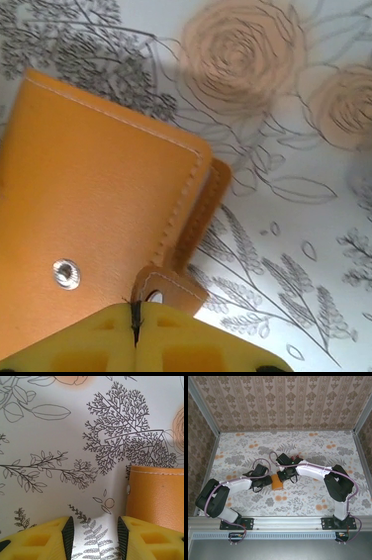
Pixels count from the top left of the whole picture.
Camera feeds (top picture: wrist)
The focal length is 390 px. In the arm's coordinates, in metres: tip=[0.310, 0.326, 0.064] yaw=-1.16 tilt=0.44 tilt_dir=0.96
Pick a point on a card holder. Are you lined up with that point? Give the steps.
Card holder: at (88, 225)
Going straight down, the gripper lands at: (147, 299)
Gap right in the image ≈ -0.019 m
Gap up in the image ≈ 0.020 m
Image right, in the arm's axes = (cos(yaw), sin(yaw)) = (cos(-1.16), sin(-1.16)) = (0.399, -0.917)
Image up, in the arm's axes = (-sin(yaw), cos(yaw)) = (0.917, 0.399)
Move = gap right × image right + gap up × image up = -0.019 × (0.399, -0.917) + 0.020 × (0.917, 0.399) = (0.011, 0.025) m
Goal = tip + move = (0.310, 0.326) + (0.011, 0.025) = (0.321, 0.351) m
Length of the move = √(0.011² + 0.025²) = 0.027 m
Lined up (within 0.02 m)? 0.027 ≥ 0.02, so no
